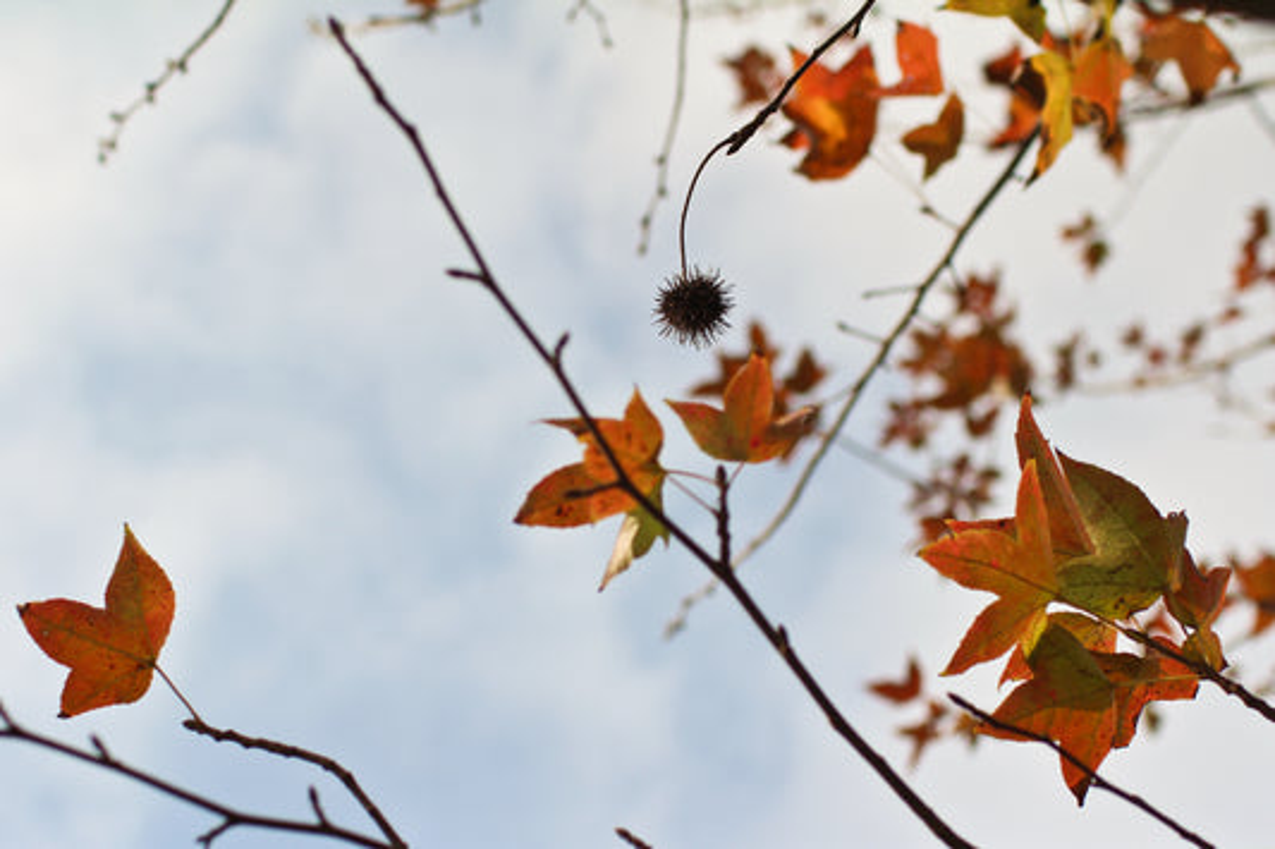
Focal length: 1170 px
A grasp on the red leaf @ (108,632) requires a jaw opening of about 6.4 centimeters.
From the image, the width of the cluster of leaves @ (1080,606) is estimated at 11.7 centimeters.
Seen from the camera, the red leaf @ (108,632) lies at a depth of 41.4 centimeters.
